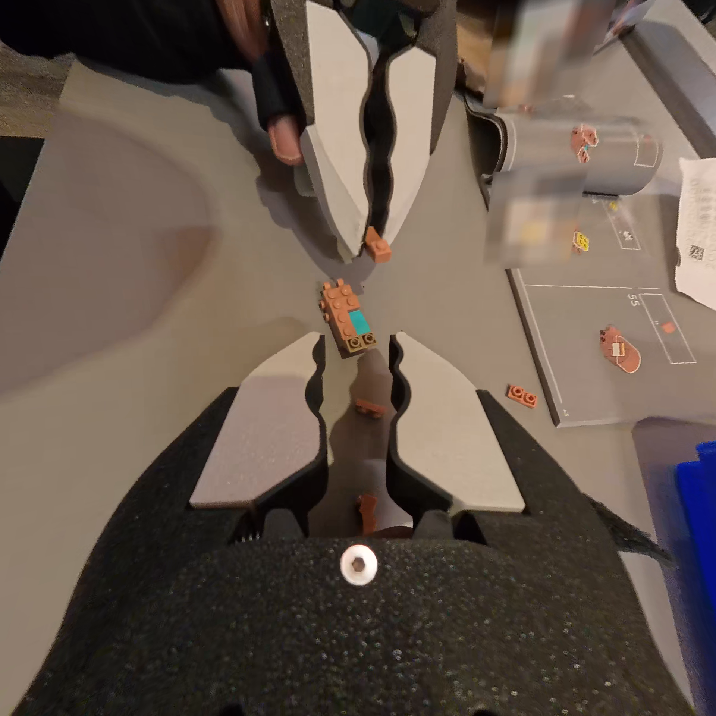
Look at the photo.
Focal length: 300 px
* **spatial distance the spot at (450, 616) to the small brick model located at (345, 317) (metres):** 0.13
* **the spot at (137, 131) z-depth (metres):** 0.20
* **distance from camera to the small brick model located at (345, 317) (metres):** 0.16
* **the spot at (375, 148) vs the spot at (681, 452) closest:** spot at (375, 148)
